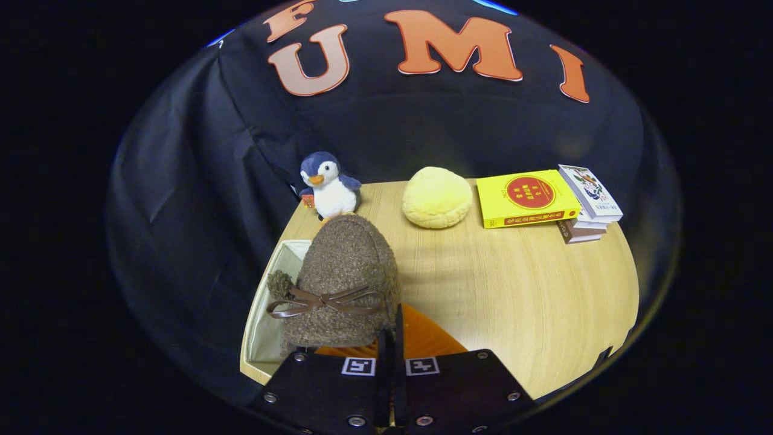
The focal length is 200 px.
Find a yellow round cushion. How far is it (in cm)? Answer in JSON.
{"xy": [437, 197], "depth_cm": 41.4}
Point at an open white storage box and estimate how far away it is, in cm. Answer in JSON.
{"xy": [265, 326], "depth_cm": 24.9}
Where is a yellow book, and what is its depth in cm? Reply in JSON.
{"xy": [523, 197], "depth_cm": 42.9}
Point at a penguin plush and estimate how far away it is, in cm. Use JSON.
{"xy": [329, 184], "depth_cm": 47.9}
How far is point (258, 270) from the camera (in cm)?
76.4
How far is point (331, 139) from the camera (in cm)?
66.4
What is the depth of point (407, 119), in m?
0.551
